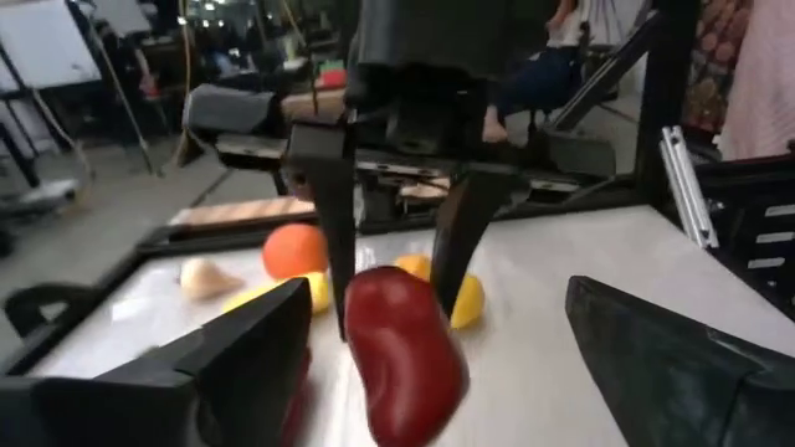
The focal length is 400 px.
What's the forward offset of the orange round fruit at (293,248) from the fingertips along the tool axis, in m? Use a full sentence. The gripper's remaining advance to be level with the orange round fruit at (293,248) is 0.311 metres.
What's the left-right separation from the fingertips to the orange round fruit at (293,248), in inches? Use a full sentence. The sideways correction needed to align the end effector with the orange round fruit at (293,248) is 5.1 inches to the left.
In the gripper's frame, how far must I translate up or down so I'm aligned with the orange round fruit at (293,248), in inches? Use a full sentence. The TCP, moving up or down in the gripper's frame to center on the orange round fruit at (293,248), needs to go 4.6 inches down.
